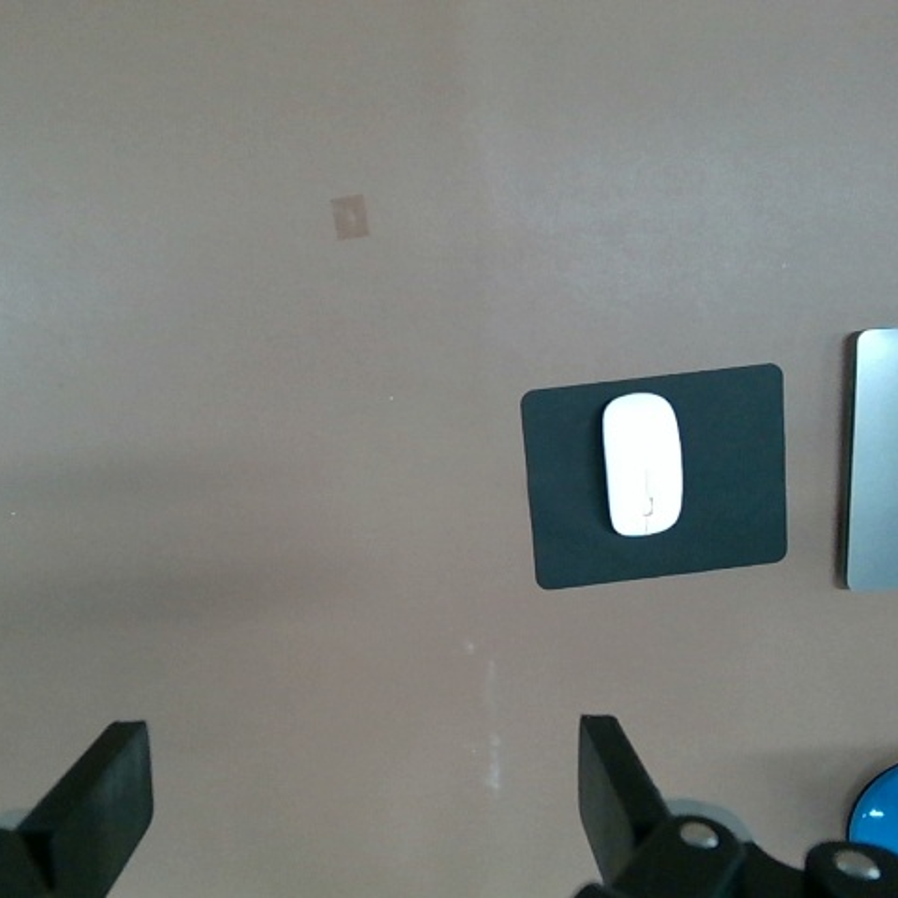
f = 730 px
How far is it, along the gripper's heading, from the fingertips to the mouse at <642, 444>? In centimetres, please. Answer in JSON. Answer: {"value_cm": 39.6}
In image space from the wrist cam, does the gripper go up or down toward the mouse at <642, 444>? Answer in JSON. Answer: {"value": "up"}
What left-right shift would put the TCP in line with the mouse at <642, 444>? In centimetres, please. Answer in JSON. Positive means right. Answer: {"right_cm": 18.5}
